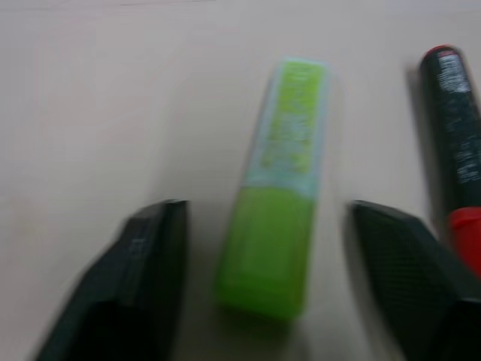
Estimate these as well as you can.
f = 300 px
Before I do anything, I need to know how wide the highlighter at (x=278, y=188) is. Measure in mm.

That'd be about 23 mm.

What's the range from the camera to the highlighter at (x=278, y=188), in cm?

It's roughly 9.0 cm from the lens.

